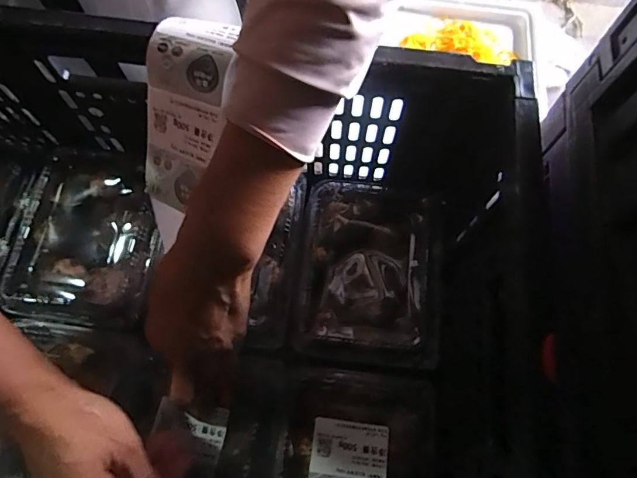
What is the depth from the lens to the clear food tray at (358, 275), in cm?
41.2
